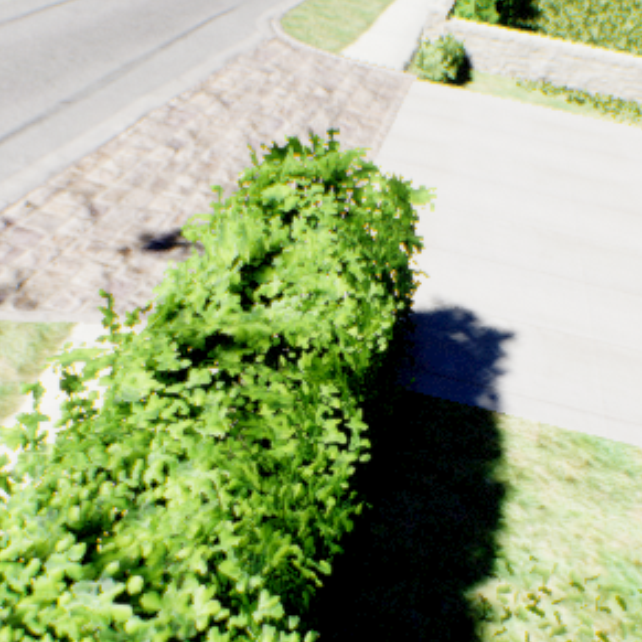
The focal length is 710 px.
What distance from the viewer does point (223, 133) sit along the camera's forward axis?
1016 cm

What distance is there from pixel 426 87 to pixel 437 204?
5580 mm

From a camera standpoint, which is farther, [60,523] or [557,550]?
[557,550]

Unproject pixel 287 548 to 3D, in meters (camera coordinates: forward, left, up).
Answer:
(2.17, 0.10, -0.73)

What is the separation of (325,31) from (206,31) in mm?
2738

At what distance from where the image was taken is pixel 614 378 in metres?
6.44

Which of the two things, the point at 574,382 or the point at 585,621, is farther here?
the point at 574,382

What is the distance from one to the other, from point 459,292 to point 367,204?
306 centimetres

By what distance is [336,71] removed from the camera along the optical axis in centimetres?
1384

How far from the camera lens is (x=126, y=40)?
44.7 ft

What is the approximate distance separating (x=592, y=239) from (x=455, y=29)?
8.19 metres

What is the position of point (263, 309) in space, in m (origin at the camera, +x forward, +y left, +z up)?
(3.59, 0.28, 0.03)

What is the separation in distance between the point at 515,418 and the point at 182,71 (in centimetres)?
920

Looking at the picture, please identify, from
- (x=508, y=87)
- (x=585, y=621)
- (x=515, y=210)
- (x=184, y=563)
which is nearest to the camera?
(x=184, y=563)

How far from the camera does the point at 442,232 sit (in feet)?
28.3

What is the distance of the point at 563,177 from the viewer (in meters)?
10.9

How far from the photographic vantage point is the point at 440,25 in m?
15.6

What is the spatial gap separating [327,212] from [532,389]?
283 cm

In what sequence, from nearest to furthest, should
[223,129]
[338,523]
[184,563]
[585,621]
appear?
1. [184,563]
2. [338,523]
3. [585,621]
4. [223,129]

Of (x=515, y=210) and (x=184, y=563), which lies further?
(x=515, y=210)

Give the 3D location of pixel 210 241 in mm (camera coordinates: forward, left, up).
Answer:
(3665, 550, 375)

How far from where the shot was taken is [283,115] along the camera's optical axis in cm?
1124

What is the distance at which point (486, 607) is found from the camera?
4057 mm
